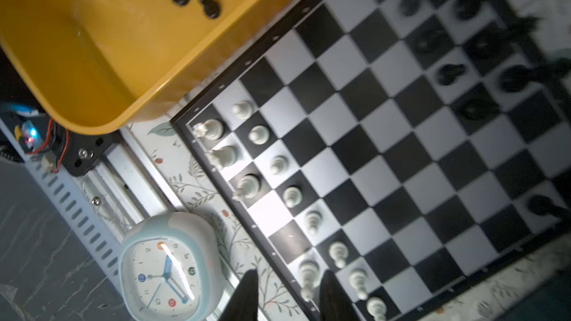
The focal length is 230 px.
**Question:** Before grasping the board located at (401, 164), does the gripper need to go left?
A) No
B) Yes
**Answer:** A) No

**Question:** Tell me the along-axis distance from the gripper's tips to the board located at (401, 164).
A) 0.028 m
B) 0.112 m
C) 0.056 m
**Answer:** B) 0.112 m

